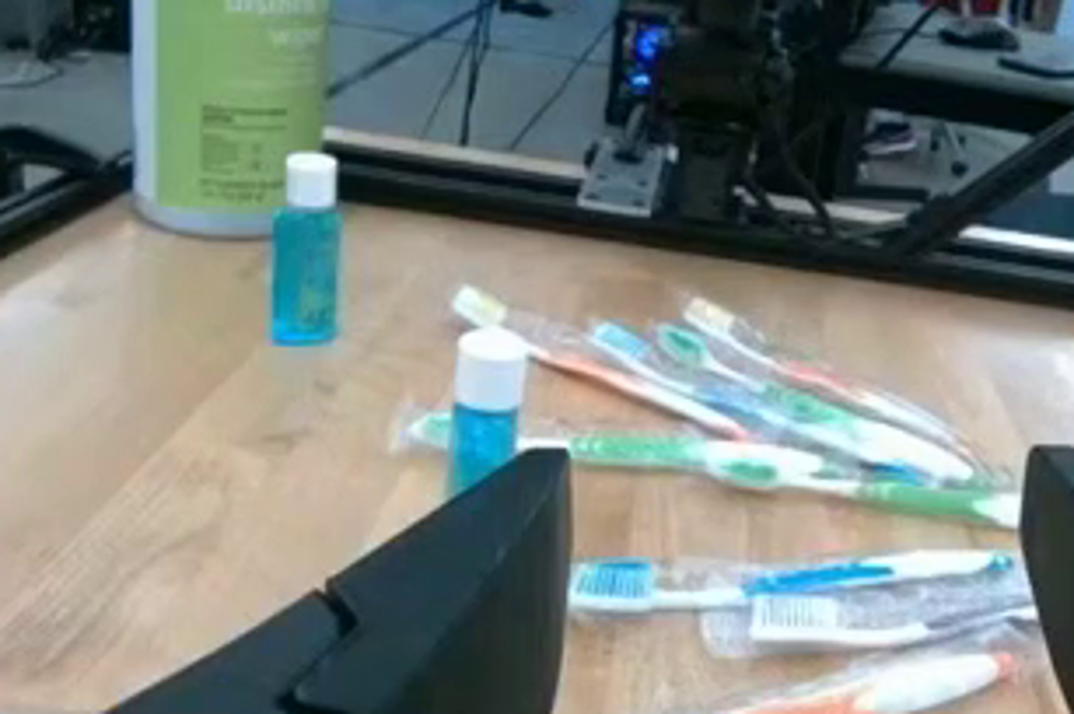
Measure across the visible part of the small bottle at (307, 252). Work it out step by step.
True size ≈ 9.2 cm
Edge pixels: (307, 155), (307, 344)
Size in pixels = 344 - 155 = 189 px
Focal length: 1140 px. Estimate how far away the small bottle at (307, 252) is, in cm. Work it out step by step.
Distance = focal length × true size / size in pixels = 1140 × 9.2 / 189 = 55.5 cm
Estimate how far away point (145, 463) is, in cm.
43.3
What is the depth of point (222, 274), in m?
0.613
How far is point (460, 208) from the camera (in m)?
0.755
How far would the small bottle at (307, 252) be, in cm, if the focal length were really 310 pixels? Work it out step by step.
Distance = focal length × true size / size in pixels = 310 × 9.2 / 189 = 15.1 cm
